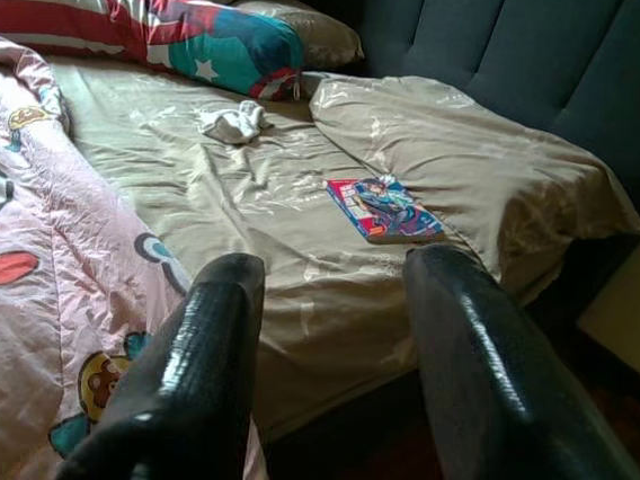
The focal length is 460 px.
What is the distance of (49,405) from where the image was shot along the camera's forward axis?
1.168 ft

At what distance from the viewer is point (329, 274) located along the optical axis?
59.0 cm

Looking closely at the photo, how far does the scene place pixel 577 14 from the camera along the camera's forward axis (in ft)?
2.836

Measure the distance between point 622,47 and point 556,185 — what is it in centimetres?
31.1

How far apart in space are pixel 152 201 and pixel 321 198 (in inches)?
10.63

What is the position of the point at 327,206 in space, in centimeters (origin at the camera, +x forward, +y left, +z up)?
(73.8, -1.0, 5.4)

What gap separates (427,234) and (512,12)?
0.569m

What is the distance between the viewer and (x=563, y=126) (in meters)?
0.910

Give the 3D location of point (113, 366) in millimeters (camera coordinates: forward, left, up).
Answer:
(387, 182, -111)

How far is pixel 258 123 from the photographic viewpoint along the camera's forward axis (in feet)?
2.996

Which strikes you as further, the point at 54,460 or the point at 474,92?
the point at 474,92

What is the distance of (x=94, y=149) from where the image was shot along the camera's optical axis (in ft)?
2.370

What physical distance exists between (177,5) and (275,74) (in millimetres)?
267

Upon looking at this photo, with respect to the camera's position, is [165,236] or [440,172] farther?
[440,172]

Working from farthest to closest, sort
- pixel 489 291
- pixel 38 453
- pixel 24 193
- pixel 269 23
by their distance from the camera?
pixel 269 23 > pixel 24 193 > pixel 38 453 > pixel 489 291

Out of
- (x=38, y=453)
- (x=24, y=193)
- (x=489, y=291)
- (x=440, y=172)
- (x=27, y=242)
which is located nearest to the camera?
(x=489, y=291)

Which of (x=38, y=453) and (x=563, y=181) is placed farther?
(x=563, y=181)

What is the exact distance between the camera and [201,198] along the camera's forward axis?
672 mm

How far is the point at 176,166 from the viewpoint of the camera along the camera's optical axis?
0.740m

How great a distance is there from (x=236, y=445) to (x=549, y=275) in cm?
89.9

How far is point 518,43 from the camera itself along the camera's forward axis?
942 millimetres

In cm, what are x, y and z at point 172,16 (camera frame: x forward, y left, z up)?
(97.2, 32.4, 49.0)

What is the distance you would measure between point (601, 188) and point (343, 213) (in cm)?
47.9
